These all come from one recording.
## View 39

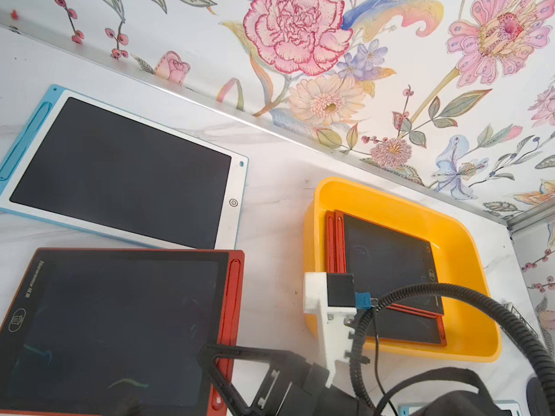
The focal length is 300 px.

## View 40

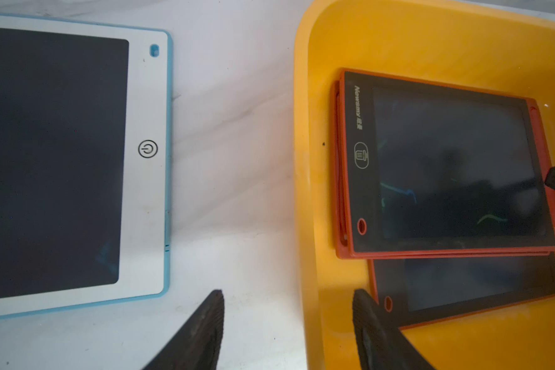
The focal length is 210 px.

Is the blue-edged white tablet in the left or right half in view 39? left
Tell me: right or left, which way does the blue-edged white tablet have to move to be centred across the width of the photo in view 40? right
